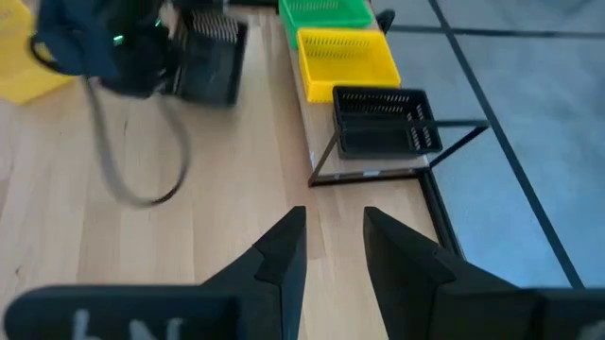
Sideways move to line up with the black basket @ (366, 105), please.
(1) 10 cm left
(2) 10 cm right
2
From the camera, how far is the black basket @ (366, 105)?
(1) 26 cm
(2) 51 cm
2
